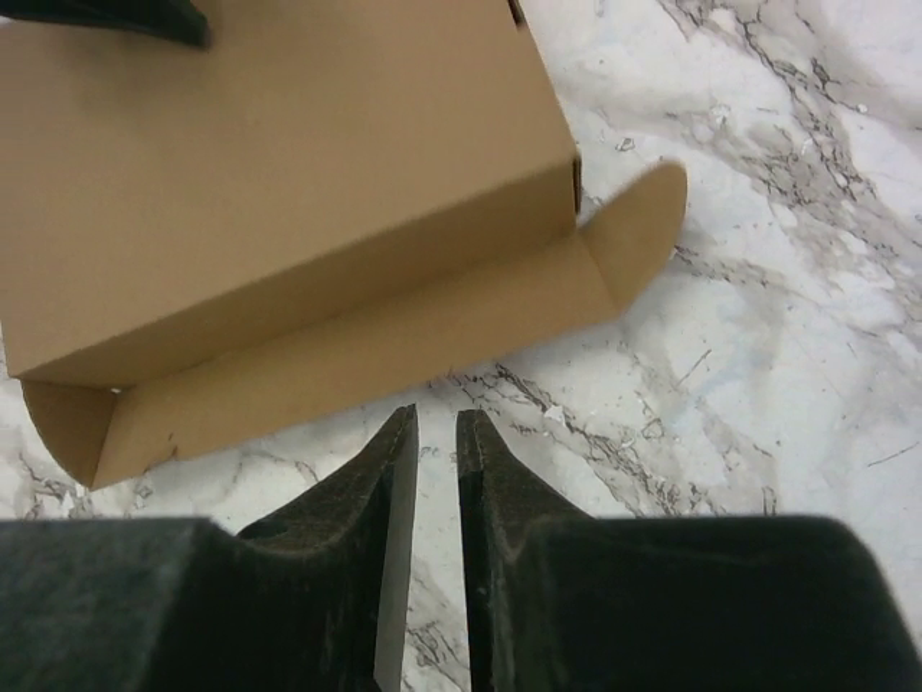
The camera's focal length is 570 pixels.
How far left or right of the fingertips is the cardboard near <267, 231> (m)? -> left: 0.072
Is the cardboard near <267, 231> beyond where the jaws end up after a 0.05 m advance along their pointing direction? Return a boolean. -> True
